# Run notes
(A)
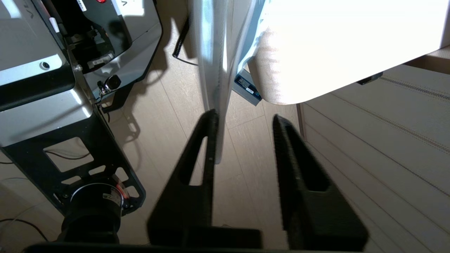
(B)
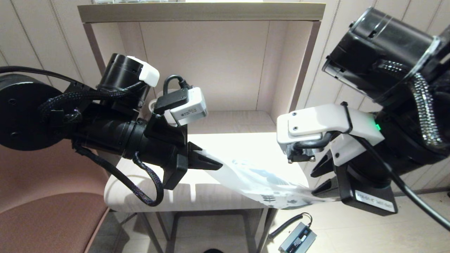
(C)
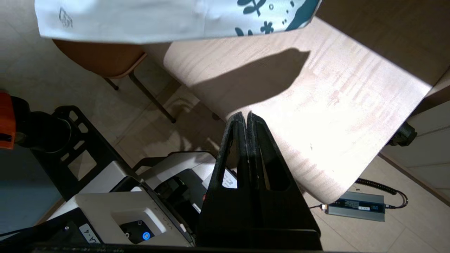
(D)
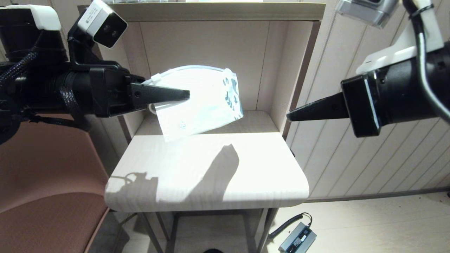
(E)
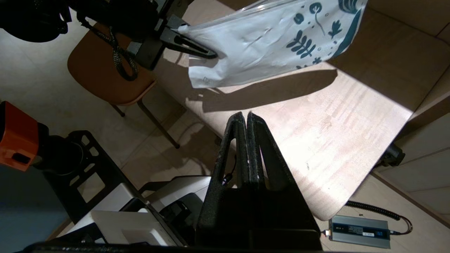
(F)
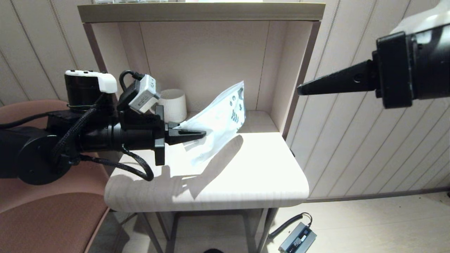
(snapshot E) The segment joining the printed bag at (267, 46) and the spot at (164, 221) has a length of 53 cm.
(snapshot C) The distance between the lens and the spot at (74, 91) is 133 cm.
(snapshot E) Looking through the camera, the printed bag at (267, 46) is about 26 cm away.
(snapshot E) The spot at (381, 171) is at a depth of 95 cm.
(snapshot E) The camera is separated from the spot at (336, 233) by 93 cm.
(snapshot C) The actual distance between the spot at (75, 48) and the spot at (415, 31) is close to 94 cm.
